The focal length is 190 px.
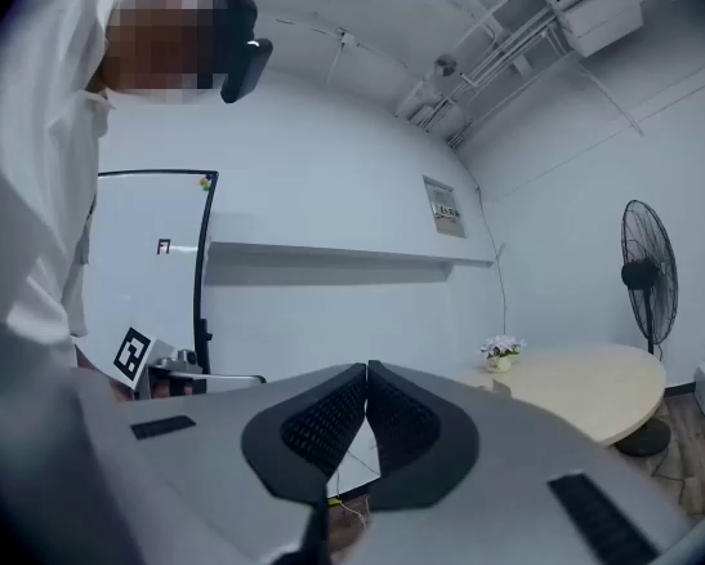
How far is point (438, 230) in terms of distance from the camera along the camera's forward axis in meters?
1.489

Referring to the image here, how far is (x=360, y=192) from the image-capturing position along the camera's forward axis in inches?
46.67

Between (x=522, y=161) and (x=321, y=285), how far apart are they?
243.7 centimetres

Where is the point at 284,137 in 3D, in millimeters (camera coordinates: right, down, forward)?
(-467, -938, 1047)

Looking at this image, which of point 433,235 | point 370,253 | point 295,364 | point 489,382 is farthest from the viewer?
point 433,235

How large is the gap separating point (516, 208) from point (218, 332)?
2.726 meters

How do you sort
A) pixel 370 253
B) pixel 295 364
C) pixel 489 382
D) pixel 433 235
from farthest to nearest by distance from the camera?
pixel 433 235, pixel 370 253, pixel 295 364, pixel 489 382

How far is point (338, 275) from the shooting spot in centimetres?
114.3

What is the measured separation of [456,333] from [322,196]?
1.455 metres

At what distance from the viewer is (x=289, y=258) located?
103.9cm

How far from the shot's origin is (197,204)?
632 millimetres

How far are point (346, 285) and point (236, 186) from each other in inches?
32.13

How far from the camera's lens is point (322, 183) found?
1.084m

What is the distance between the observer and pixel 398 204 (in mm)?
1316

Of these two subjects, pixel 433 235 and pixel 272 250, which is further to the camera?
pixel 433 235

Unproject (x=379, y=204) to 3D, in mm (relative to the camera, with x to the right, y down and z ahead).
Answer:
(178, -529, 1230)

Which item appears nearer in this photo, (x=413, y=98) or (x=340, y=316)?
(x=340, y=316)

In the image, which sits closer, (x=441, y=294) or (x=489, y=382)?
(x=489, y=382)

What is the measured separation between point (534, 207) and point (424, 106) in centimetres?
163.6

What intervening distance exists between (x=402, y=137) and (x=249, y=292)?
195.4 centimetres

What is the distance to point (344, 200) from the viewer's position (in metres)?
1.117

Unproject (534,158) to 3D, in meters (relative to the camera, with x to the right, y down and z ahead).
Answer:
(1.903, -1.315, 1.285)

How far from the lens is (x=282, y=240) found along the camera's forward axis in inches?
35.68
